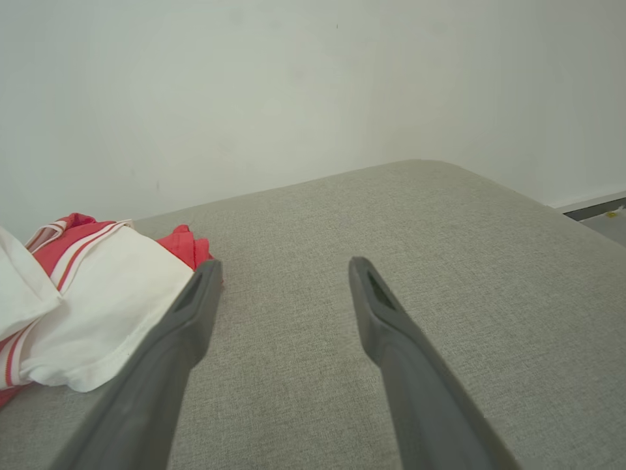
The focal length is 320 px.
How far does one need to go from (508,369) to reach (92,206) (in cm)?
67.5

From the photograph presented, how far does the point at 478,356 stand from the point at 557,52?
0.717m

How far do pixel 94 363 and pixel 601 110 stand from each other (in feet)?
3.270

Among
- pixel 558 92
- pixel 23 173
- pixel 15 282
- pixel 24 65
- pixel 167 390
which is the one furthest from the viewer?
pixel 558 92

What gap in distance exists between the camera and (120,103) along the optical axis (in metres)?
0.525

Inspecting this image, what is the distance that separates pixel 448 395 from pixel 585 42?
867 mm

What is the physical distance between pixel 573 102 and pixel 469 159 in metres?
0.244

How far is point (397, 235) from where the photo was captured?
31.3 centimetres

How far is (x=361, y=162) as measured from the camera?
2.151 feet

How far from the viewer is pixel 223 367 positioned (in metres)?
0.203

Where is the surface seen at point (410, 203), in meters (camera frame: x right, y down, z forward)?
(0.111, -0.035, 0.370)

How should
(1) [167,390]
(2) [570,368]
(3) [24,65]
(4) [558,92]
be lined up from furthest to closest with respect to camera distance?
(4) [558,92] > (3) [24,65] > (2) [570,368] > (1) [167,390]

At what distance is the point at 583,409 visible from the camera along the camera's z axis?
6.35 inches

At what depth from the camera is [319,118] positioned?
1.982ft

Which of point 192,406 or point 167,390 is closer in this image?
point 167,390

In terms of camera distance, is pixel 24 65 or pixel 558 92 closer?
pixel 24 65

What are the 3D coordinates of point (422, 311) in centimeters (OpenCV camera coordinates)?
(7.9, 5.5, 22.8)

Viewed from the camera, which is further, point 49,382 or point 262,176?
point 262,176

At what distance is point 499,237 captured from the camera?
0.973ft

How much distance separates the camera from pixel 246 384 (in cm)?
19.2

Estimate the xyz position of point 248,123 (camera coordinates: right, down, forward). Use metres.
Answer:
(-0.115, -0.200, 0.583)

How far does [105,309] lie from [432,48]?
64.6 cm

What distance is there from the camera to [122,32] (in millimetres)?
488
